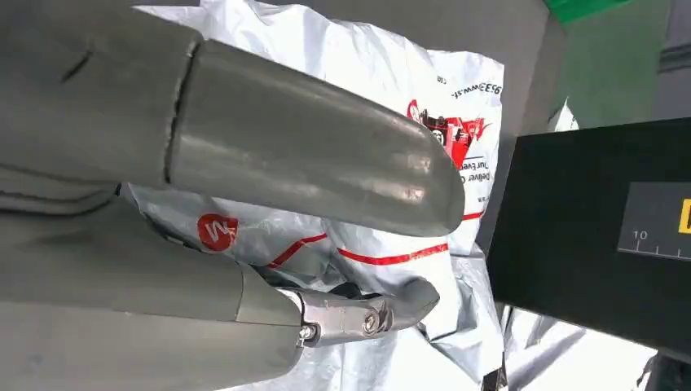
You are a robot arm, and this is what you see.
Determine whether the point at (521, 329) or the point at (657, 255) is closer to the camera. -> point at (657, 255)
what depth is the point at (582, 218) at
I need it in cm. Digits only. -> 24.3
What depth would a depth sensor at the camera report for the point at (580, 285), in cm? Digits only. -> 23.1
